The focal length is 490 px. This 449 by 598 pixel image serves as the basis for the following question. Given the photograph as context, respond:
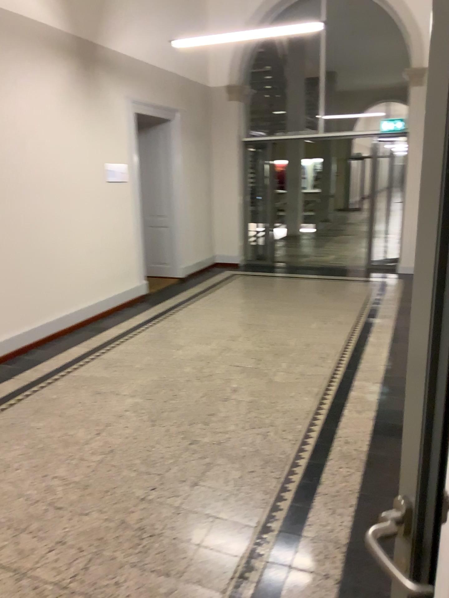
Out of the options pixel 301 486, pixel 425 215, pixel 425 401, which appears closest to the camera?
pixel 425 215

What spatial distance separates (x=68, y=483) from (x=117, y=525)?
1.53ft

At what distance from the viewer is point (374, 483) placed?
2535 mm

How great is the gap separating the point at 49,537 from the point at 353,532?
1.36 metres

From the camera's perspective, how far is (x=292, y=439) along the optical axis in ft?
9.92

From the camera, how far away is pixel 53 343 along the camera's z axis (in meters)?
4.77

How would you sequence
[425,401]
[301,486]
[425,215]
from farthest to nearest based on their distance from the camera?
[301,486], [425,401], [425,215]

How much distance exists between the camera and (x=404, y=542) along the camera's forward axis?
0.81 m

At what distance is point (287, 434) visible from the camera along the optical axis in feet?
10.1

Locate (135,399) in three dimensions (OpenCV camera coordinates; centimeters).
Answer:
(-64, 78, 358)

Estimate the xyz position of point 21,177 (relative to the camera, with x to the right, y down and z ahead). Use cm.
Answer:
(-186, -106, 455)

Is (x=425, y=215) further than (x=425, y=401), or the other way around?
(x=425, y=401)

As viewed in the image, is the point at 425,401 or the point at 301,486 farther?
the point at 301,486

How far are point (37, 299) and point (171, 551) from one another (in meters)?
3.33

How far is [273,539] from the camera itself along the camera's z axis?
7.18 ft

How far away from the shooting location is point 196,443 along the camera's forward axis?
2982 millimetres

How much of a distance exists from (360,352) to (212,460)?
6.80ft

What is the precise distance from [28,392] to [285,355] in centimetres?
213

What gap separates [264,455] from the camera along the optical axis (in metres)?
2.85

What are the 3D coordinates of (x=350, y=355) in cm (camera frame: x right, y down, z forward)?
(112, 55, 434)

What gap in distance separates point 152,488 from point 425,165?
233 cm

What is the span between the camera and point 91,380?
392cm
